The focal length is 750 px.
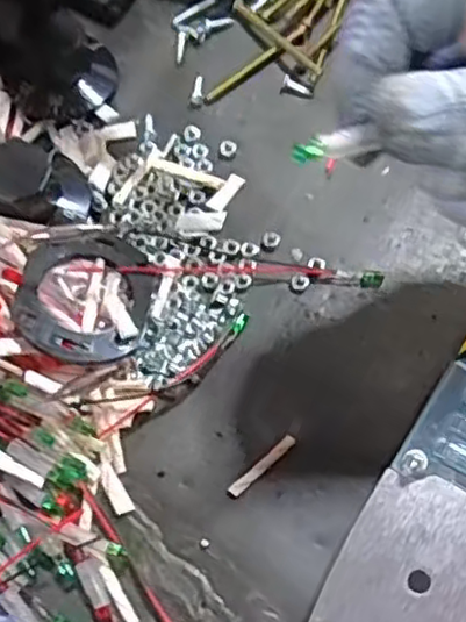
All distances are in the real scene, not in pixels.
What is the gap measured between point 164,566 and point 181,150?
7.06 inches

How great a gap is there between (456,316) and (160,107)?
0.527 ft

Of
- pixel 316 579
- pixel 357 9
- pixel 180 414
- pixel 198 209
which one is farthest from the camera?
pixel 198 209

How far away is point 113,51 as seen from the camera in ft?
1.230

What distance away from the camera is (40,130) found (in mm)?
359

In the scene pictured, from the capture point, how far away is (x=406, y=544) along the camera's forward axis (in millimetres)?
248

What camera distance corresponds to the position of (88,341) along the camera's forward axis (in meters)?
0.295

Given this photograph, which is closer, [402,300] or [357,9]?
[357,9]

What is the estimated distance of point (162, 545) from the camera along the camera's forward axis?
0.277 metres

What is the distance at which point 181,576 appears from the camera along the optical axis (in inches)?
10.70

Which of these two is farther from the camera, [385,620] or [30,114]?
[30,114]

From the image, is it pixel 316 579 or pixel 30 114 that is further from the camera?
pixel 30 114

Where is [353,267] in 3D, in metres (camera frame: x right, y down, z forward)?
(0.051, -0.017, 0.319)

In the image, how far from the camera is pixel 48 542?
0.276 m

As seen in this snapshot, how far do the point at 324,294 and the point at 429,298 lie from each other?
44 mm

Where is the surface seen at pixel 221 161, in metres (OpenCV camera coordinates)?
(-0.004, -0.062, 0.345)

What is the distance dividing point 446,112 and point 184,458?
160 millimetres

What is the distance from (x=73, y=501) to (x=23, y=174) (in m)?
0.129

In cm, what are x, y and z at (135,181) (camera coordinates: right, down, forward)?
(-4.0, -5.2, 34.1)

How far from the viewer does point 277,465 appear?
0.285 m

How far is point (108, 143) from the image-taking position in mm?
355

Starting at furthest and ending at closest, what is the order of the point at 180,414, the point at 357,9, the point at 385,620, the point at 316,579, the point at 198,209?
the point at 198,209, the point at 180,414, the point at 316,579, the point at 385,620, the point at 357,9

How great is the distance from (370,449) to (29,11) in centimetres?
23.0
